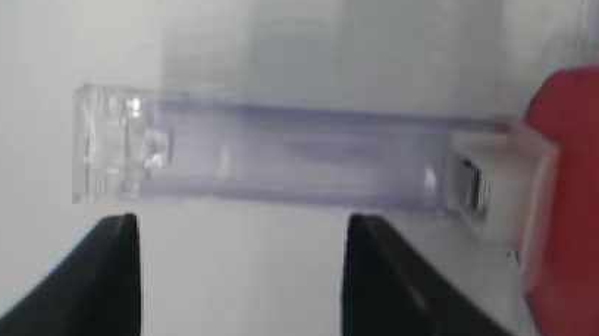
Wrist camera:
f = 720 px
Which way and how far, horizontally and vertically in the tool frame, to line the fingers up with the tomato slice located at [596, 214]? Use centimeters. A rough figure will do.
9 to the right / 3 down
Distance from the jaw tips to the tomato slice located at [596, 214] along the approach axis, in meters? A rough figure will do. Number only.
0.05
